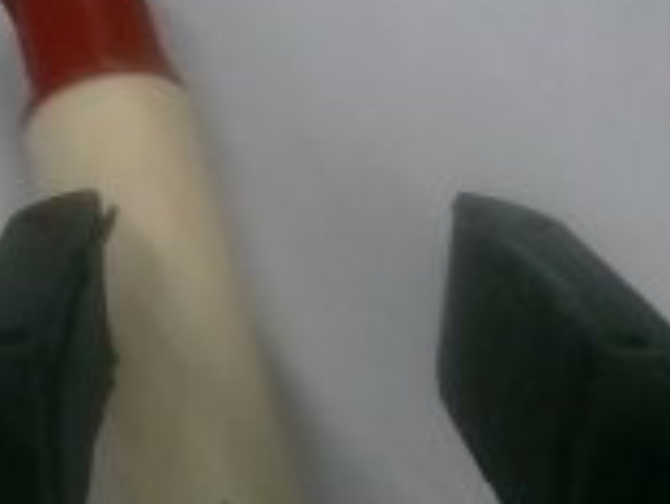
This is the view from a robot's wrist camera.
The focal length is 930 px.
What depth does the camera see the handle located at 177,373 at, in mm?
96mm, roughly.
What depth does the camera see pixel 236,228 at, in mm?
141mm, roughly.
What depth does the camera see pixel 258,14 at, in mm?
157mm, roughly.
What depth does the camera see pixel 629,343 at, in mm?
79mm, roughly.
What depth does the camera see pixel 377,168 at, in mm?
151mm, roughly.
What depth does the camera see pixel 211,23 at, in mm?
154mm, roughly.
